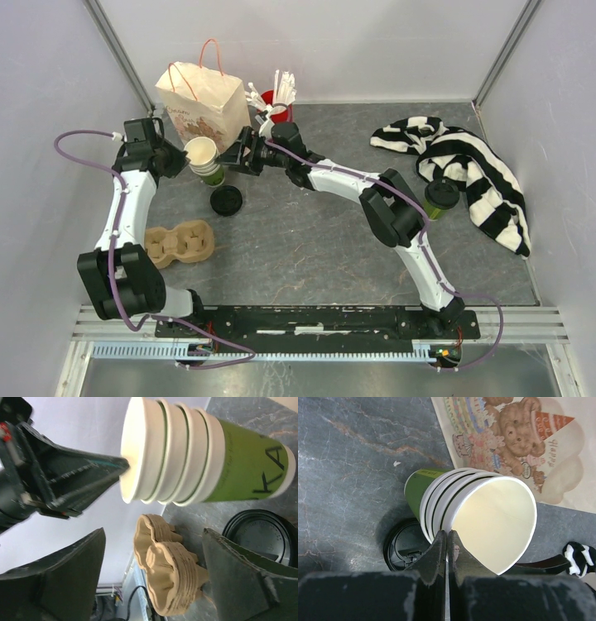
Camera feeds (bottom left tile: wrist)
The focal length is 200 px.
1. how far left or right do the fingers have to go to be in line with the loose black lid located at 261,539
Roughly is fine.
13 centimetres to the right.
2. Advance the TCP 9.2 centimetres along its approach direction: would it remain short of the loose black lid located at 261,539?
No.
